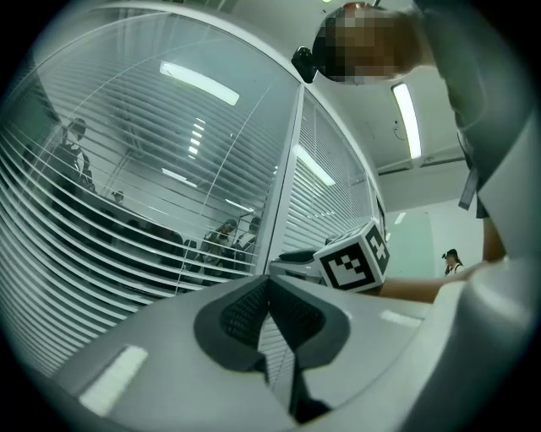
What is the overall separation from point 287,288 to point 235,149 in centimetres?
32.1

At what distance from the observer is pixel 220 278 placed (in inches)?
9.19

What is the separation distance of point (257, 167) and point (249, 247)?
0.687 feet

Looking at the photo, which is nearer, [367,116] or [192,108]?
[192,108]

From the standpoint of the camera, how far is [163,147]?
0.20 meters

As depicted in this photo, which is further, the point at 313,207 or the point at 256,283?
the point at 313,207

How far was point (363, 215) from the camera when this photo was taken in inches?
32.21

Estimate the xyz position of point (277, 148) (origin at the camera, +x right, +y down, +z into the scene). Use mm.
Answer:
(25, -218, 387)

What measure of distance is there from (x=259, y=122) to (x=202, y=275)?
0.45 m

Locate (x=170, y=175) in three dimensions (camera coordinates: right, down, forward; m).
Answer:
(-0.191, -0.078, 0.202)

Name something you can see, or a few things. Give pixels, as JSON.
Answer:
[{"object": "person", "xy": [450, 259]}]

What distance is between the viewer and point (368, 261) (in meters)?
0.11

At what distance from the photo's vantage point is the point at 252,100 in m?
0.36

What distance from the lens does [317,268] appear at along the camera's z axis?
0.17 meters

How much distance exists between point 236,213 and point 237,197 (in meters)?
0.04

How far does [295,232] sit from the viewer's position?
0.38 m

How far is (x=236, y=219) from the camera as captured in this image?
10.86 inches

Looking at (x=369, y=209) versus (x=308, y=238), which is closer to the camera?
(x=308, y=238)
